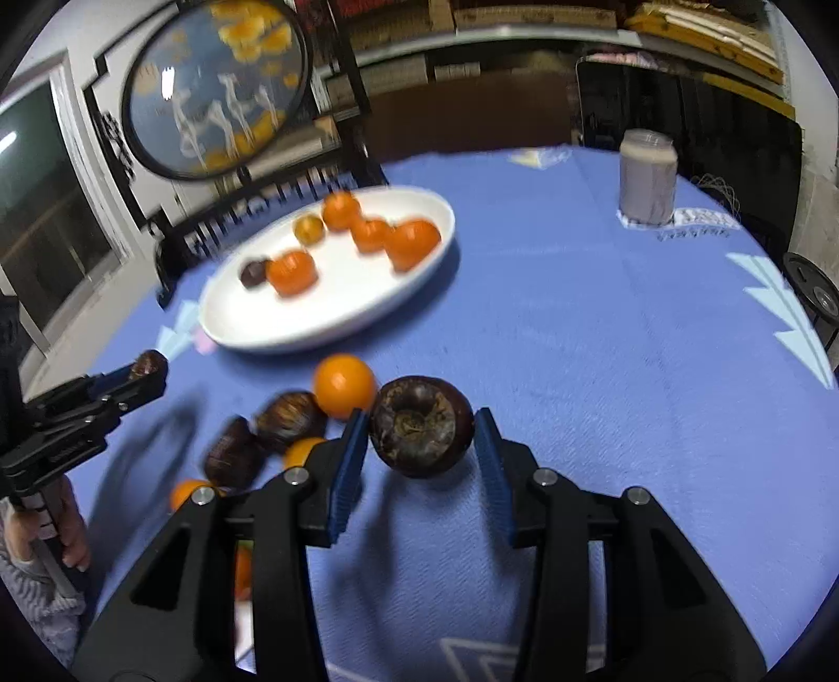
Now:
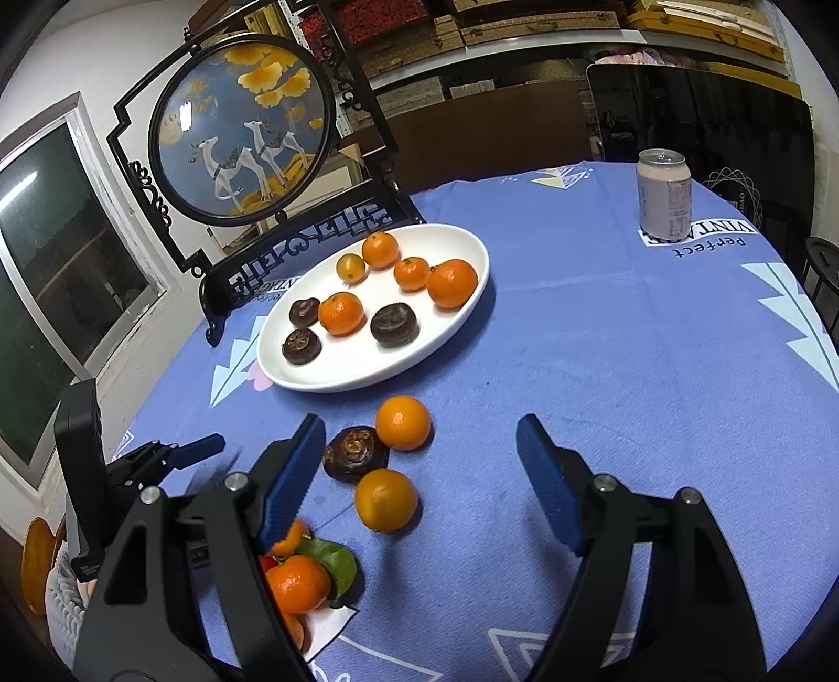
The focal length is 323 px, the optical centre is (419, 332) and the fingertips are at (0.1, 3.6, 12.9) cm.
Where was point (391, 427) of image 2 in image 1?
[331, 390]
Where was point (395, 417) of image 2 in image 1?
[335, 380]
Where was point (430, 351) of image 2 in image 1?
[381, 311]
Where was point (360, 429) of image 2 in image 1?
[298, 393]
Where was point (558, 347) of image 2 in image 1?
[527, 315]
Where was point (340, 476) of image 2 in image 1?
[268, 444]
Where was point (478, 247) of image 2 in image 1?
[444, 211]
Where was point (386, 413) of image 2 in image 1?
[326, 374]
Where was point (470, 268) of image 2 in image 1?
[434, 230]
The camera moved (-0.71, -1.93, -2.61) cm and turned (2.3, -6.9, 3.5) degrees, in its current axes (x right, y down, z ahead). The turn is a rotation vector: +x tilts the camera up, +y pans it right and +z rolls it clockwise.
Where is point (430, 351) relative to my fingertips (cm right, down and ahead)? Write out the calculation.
In image 1: (381, 311)
Lens distortion: small
Without the rotation = (381, 311) rotated by (-2.3, 6.9, -3.5) degrees = (419, 325)
Parallax in y = 325 - 351 = -26 px
Pixels from centre = 325 - 332 = -7 px
Depth = (focal length × move down - pixels from centre × move ahead) / parallax = (323 × (-1.93) - (-7) × (-2.61)) / (-26) = (-623.39 - 18.27) / (-26) = -641.66 / (-26) = 24.7 cm
Right of the camera = (x - centre x) × depth / focal length = (430 - 419) × 24.7 / 323 = 0.8 cm
Down from the camera = (y - centre y) × depth / focal length = (351 - 332) × 24.7 / 323 = 1.5 cm
From the fingertips = (right, down, depth) - fingertips = (0.8, 1.5, 24.7) - (0.1, 3.6, 12.9) = (0.7, -2.1, 11.8) cm
Between the fingers? no
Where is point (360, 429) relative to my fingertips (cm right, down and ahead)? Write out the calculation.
In image 1: (298, 393)
Lens distortion: small
Without the rotation = (298, 393) rotated by (-2.3, 6.9, -3.5) degrees = (344, 410)
Parallax in y = 410 - 429 = -19 px
Pixels from centre = 410 - 332 = 78 px
Depth = (focal length × move down - pixels from centre × move ahead) / parallax = (323 × (-1.93) - 78 × (-2.61)) / (-19) = (-623.39 - (-203.58)) / (-19) = -419.81 / (-19) = 22.1 cm
Right of the camera ≈ -4.3 cm
Down from the camera ≈ 6.9 cm
From the fingertips = (right, down, depth) - fingertips = (-4.3, 6.9, 22.1) - (0.1, 3.6, 12.9) = (-4.4, 3.3, 9.2) cm
Between the fingers? no
